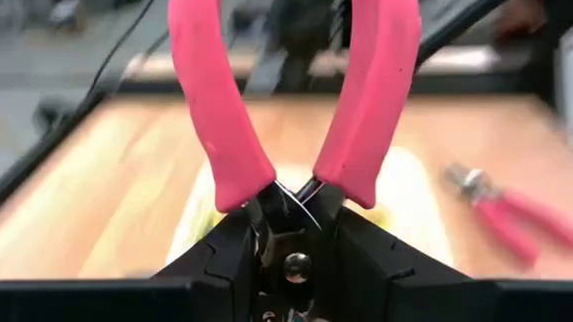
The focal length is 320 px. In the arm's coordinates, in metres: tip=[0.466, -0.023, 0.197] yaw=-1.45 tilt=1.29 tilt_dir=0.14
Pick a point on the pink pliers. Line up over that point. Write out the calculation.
Pink pliers: pixel (498, 203)
Where the gripper would land: below the image
Offset right in the image: about 0.228 m
Offset up in the image: about 0.161 m
Image right, in the arm's axes = (cos(yaw), sin(yaw)) = (cos(-1.45), sin(-1.45)) = (0.121, -0.993)
Image up, in the arm's axes = (-sin(yaw), cos(yaw)) = (0.993, 0.121)
Move = offset right * image right + offset up * image up = 0.228 * (0.121, -0.993) + 0.161 * (0.993, 0.121) = (0.187, -0.207) m
New position = tip + move = (0.466, -0.023) + (0.187, -0.207) = (0.653, -0.230) m
Distance to move = sqrt(0.187^2 + (-0.207)^2) = 0.279 m
Lined up to begin with (within 0.02 m)? 0.279 >= 0.02, so no
